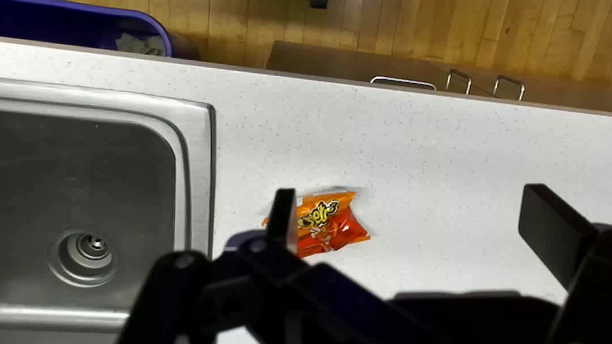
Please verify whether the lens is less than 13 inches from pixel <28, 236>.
no
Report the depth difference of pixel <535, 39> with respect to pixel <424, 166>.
around 30 inches
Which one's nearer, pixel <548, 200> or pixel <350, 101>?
pixel <548, 200>
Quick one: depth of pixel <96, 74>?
around 19 inches
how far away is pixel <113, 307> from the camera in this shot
around 30 inches
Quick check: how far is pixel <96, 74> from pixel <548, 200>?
around 19 inches
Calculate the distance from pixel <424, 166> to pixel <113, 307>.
around 23 inches
